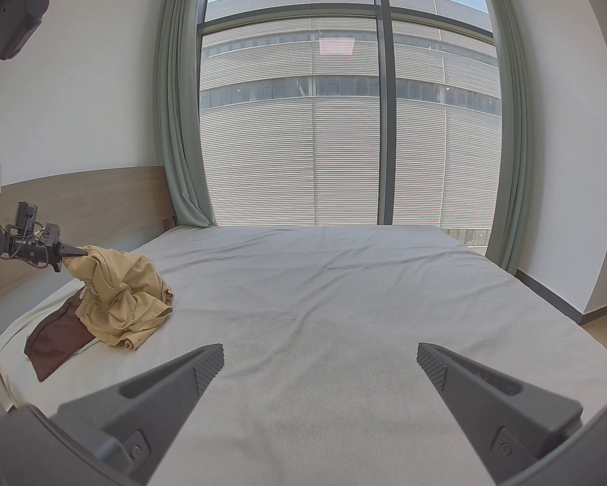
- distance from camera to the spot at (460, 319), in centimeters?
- 45.3 centimeters.
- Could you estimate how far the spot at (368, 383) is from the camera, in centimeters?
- 33.4 centimeters.
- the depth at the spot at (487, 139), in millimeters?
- 1167 millimeters.
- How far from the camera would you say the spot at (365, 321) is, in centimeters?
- 50.3 centimeters.
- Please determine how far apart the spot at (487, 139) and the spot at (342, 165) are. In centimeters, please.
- 118.6 centimeters.
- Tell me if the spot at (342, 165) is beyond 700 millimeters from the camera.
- Yes.
